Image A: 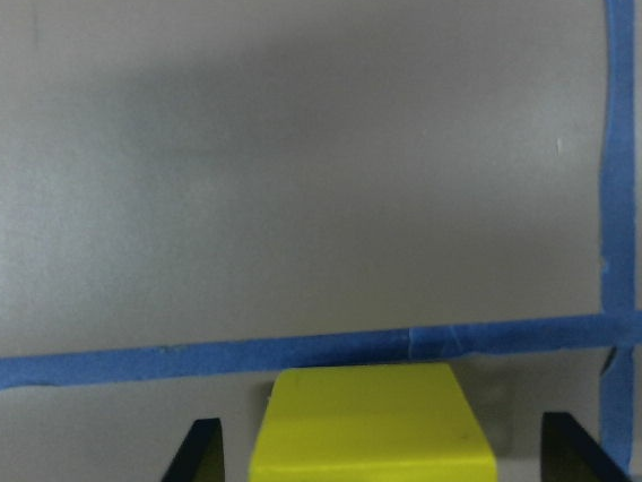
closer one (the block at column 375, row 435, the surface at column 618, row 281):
block at column 375, row 435
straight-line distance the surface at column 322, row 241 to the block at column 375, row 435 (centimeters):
5.6
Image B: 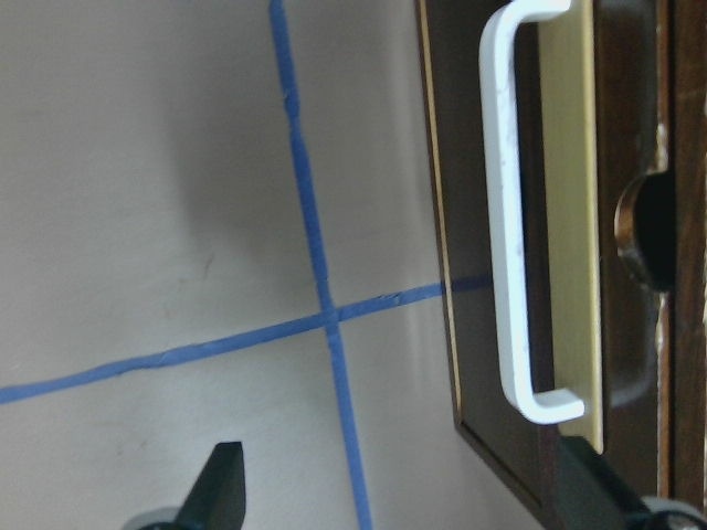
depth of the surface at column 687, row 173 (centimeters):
17.7
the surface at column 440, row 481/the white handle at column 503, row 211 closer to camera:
white handle at column 503, row 211
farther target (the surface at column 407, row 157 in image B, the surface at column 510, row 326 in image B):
surface at column 407, row 157 in image B
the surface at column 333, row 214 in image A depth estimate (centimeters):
14.9
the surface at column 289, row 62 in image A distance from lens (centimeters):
14.3
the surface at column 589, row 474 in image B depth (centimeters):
12.4
